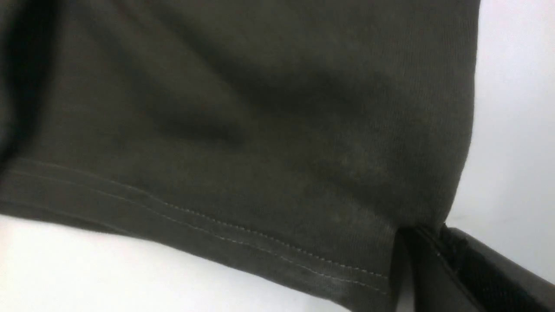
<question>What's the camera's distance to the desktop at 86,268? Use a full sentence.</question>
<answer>The distance between the camera and the desktop at 86,268 comes out to 18.1 centimeters.</answer>
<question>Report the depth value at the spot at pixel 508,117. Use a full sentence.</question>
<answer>Looking through the camera, the spot at pixel 508,117 is about 15.0 centimeters away.</answer>
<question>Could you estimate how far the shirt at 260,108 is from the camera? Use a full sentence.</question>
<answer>The camera sees the shirt at 260,108 at a depth of 15.1 centimeters.</answer>
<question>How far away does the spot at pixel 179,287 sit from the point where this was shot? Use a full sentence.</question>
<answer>From where the picture was taken, the spot at pixel 179,287 is about 18.0 centimeters away.</answer>
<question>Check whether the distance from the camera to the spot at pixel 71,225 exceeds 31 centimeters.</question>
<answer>no</answer>
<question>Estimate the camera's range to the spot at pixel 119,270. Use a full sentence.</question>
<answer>The range from the camera to the spot at pixel 119,270 is 18.0 centimeters.</answer>
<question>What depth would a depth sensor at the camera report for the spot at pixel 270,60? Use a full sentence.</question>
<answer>Seen from the camera, the spot at pixel 270,60 lies at a depth of 14.1 centimeters.</answer>
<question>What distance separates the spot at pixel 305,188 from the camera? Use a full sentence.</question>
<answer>The camera is separated from the spot at pixel 305,188 by 15.1 centimeters.</answer>
